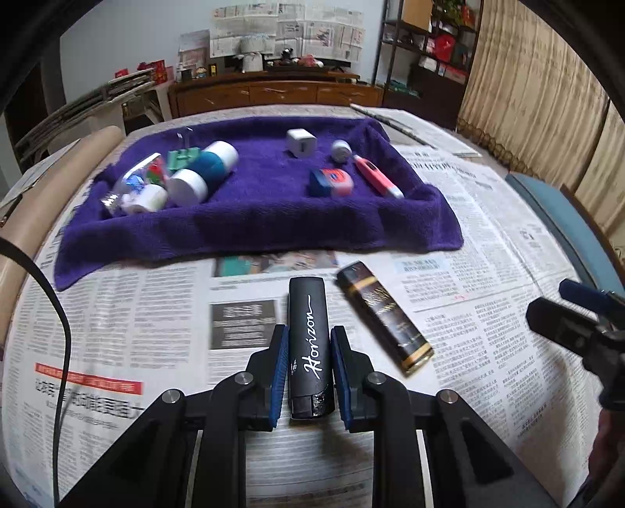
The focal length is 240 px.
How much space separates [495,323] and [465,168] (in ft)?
0.964

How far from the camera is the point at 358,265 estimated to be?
0.512 ft

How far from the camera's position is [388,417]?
0.056m

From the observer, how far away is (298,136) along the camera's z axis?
23.7 cm

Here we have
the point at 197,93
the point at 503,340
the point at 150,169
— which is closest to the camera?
the point at 503,340

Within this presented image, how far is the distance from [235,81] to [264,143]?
5.965 feet

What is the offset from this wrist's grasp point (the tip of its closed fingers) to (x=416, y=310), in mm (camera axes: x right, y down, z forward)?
(73, -9, 18)

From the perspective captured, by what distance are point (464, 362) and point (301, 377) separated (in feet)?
0.358

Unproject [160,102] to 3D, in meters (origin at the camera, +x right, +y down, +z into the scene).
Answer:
(-1.154, -1.319, 1.250)

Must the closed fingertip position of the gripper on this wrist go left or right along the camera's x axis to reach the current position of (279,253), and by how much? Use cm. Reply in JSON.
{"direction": "left", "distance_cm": 2.0}

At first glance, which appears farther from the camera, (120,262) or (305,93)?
(305,93)

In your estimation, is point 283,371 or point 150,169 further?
point 150,169

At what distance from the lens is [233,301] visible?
0.144 m

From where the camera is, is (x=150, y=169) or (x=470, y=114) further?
(x=470, y=114)

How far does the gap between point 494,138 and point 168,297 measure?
2813 mm

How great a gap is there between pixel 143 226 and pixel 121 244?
0.097 feet

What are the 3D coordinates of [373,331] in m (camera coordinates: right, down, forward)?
(0.039, 0.036, 0.138)

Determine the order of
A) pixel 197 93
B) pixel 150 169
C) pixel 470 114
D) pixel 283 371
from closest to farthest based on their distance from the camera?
pixel 283 371 → pixel 150 169 → pixel 197 93 → pixel 470 114

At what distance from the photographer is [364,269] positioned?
0.507ft

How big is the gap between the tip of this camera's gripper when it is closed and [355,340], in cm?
2.8

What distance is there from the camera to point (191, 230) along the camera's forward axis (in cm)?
14.7

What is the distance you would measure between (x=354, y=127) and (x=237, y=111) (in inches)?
11.13

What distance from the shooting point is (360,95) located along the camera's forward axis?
64.32 inches

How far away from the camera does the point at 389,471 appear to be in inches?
1.53

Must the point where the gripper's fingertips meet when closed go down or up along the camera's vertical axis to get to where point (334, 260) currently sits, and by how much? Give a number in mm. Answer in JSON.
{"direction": "up", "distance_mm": 43}

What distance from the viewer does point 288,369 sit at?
11.3 centimetres

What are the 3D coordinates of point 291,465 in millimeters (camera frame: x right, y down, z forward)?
(-8, 95, 90)
